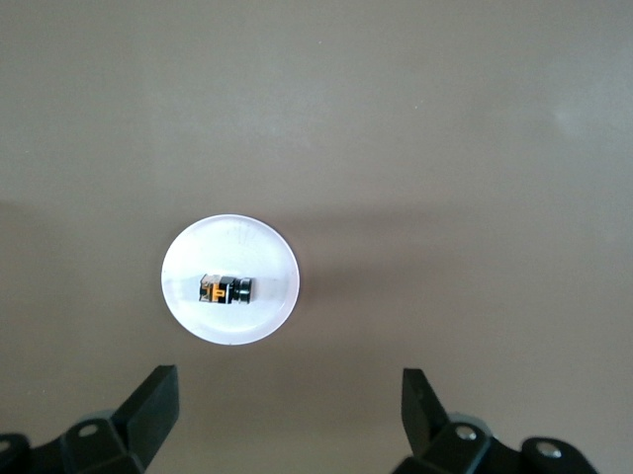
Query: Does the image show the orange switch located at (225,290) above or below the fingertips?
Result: In the image, the orange switch located at (225,290) is above the fingertips.
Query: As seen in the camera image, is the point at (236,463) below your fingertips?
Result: Yes.
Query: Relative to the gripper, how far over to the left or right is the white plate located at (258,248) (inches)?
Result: It comes to 2.7 in left.
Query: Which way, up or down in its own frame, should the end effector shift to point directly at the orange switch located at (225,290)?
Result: Shift down.
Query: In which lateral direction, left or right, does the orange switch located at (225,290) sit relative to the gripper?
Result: The answer is left.
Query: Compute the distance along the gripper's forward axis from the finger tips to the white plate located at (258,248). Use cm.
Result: 36.8 cm in the pointing direction.
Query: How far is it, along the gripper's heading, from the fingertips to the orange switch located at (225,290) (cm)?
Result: It's 33.6 cm.
